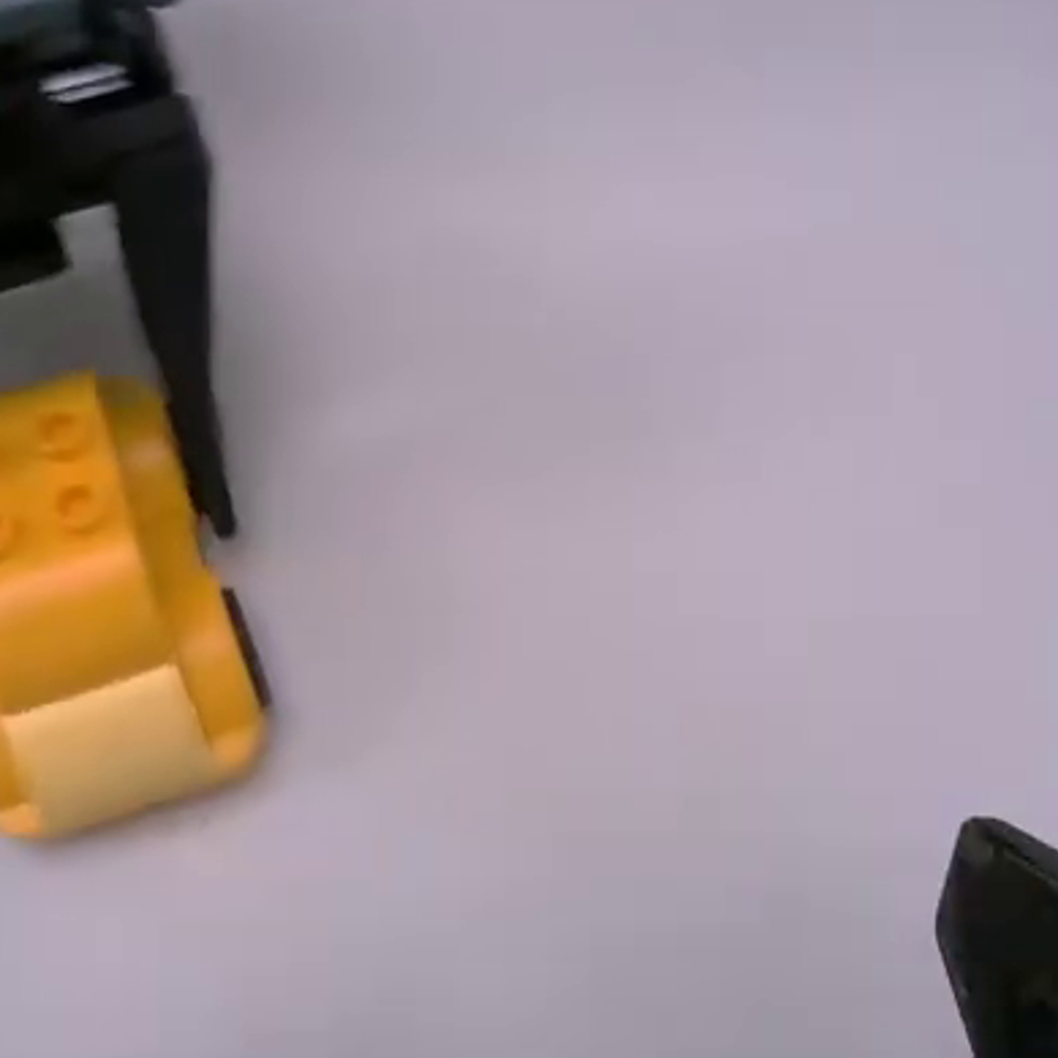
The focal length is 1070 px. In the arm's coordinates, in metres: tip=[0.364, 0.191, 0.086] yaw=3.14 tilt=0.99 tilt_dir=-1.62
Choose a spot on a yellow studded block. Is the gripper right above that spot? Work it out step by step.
Yellow studded block: at (99, 700)
Going straight down, the gripper lands at: (392, 1012)
Error right in the image ≈ -0.054 m
Error up in the image ≈ 0.048 m
Image right, in the arm's axes = (cos(yaw), sin(yaw)) = (cos(3.14), sin(3.14)) = (-1.000, 0.002)
Image up, in the arm's axes = (-sin(yaw), cos(yaw)) = (-0.002, -1.000)
Move = error right × image right + error up × image up = -0.054 × (-1.000, 0.002) + 0.048 × (-0.002, -1.000) = (0.054, -0.048) m
Target = tip + move = (0.364, 0.191) + (0.054, -0.048) = (0.418, 0.143) m
Distance to move = √(0.054² + (-0.048)²) = 0.072 m
Lined up (within 0.02 m)? 0.072 ≥ 0.02, so no
